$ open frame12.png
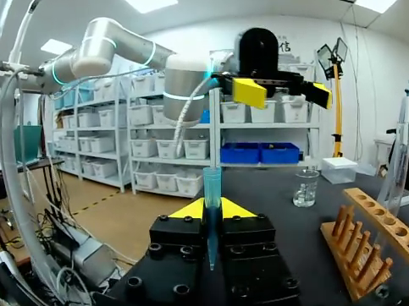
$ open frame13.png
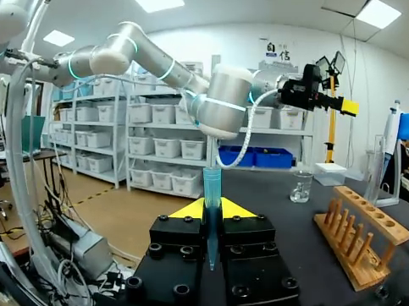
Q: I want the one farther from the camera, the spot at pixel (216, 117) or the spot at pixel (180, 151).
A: spot at pixel (180, 151)
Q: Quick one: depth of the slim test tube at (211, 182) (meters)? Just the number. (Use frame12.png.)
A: 0.110
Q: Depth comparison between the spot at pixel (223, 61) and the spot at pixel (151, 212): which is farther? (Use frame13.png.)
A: spot at pixel (223, 61)
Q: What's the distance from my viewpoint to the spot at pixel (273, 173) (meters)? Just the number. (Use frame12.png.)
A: 0.680
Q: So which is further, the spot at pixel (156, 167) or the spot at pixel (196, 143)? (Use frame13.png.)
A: spot at pixel (156, 167)
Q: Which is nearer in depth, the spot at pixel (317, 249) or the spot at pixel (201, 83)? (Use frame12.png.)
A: spot at pixel (317, 249)
